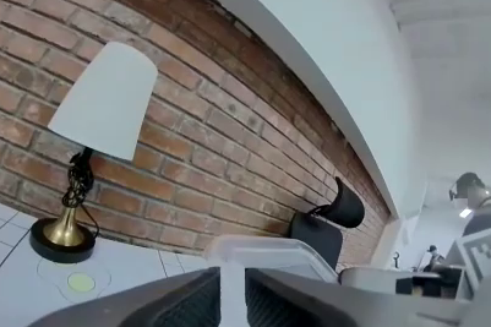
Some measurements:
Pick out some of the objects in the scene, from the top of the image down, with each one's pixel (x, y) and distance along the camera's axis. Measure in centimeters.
1. white table lamp: [104, 110]; 24.2 cm
2. black chair: [347, 210]; 66.0 cm

